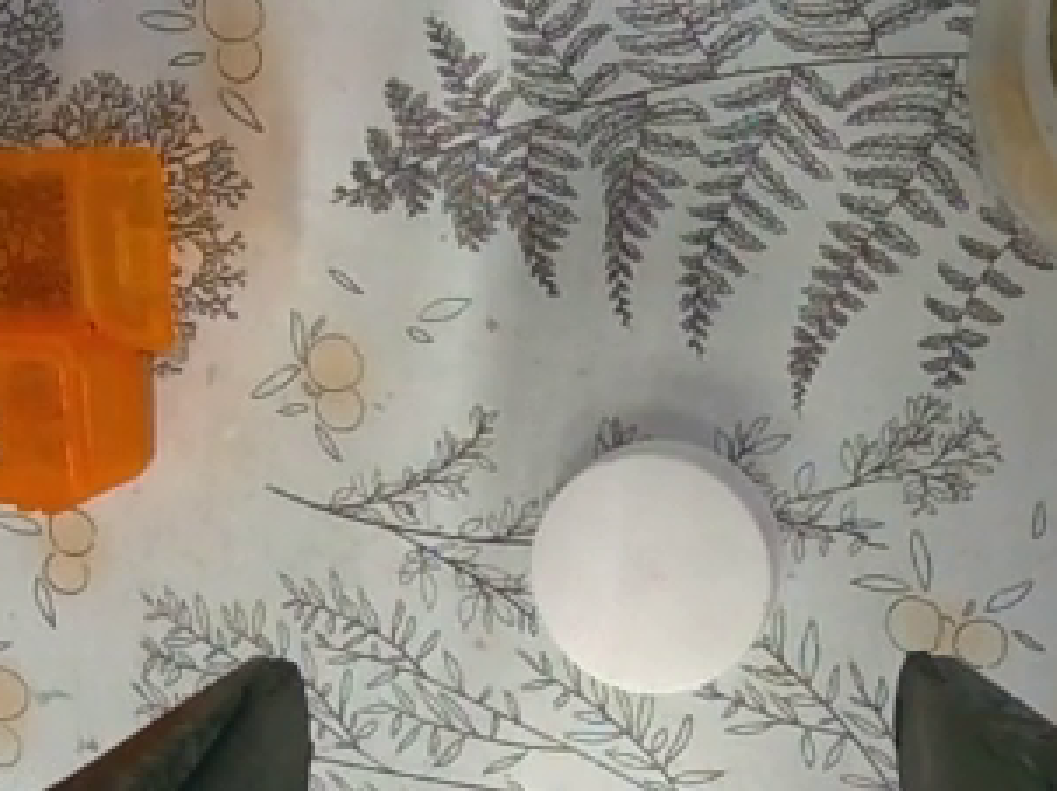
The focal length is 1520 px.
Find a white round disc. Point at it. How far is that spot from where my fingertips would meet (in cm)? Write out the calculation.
Where the fingertips would meet: pixel (597, 694), depth ~ 14.9 cm
White round disc: pixel (659, 526), depth ~ 23.7 cm
Ahead = object depth - fingertip depth = 23.7 - 14.9 = 8.8 cm
Right of the fingertips ~ 0.9 cm
Down from the fingertips ~ -1.5 cm
Distance = sqrt(ahead**2 + right**2 + down**2) = sqrt(8.8**2 + 0.9**2 + (-1.5)**2) = 9.0 cm
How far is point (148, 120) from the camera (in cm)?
25.7
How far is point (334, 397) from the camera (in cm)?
25.8
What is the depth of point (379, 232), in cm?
25.1
